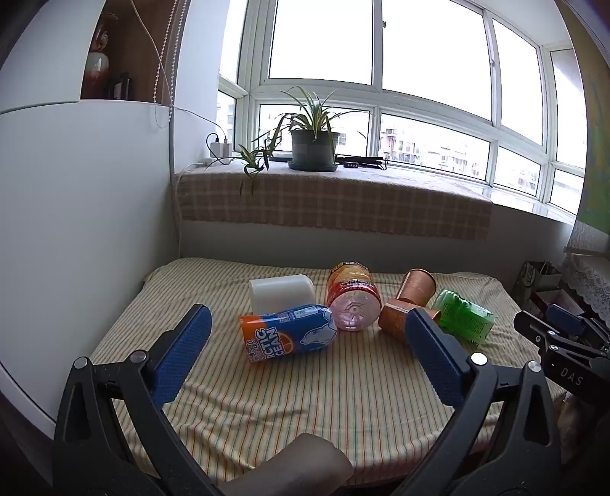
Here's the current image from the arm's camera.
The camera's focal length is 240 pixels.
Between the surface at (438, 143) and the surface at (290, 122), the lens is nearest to the surface at (290, 122).
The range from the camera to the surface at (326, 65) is 1.026 m.
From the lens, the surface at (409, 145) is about 1.203 m away.
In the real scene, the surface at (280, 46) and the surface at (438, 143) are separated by 1.086 m, point to point.
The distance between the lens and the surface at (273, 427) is 0.196 m.
